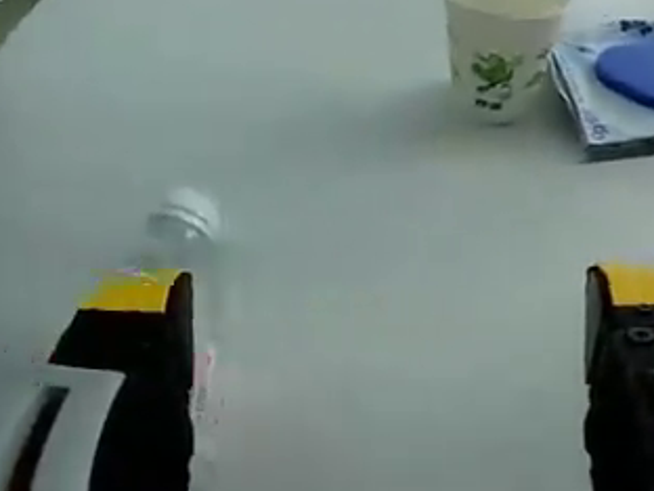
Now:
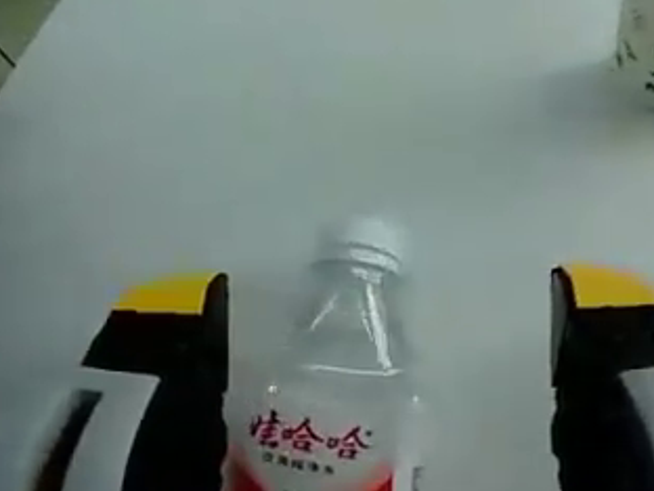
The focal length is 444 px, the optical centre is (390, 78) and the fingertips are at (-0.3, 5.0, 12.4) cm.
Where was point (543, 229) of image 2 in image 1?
[376, 236]
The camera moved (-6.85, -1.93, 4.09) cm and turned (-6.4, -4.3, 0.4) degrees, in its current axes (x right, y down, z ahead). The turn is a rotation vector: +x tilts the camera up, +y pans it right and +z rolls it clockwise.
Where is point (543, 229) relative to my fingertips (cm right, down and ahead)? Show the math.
Match in image 1: (376, 236)
Lens distortion: too large to triangulate
Depth by eye: about 18.1 cm
Right of the camera: about 6.8 cm
Down from the camera: about 6.7 cm
Offset = (right, down, depth) - fingertips = (6.8, 6.7, 18.1) - (-0.3, 5.0, 12.4) = (7.1, 1.7, 5.7) cm
Between the fingers? no
